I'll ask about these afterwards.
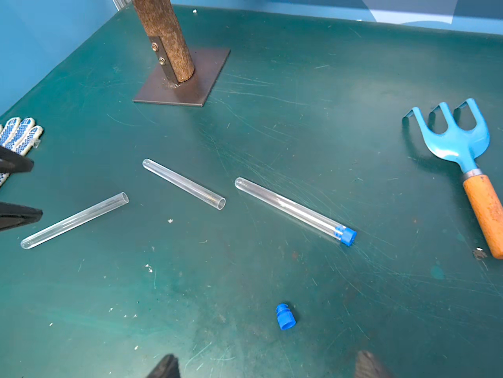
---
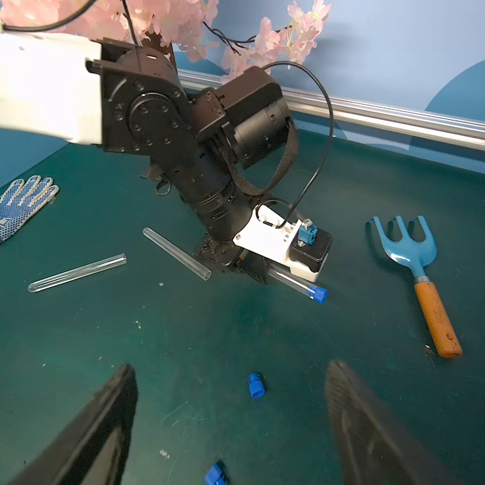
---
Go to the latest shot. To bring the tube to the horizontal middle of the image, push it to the right.
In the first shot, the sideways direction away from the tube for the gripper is right.
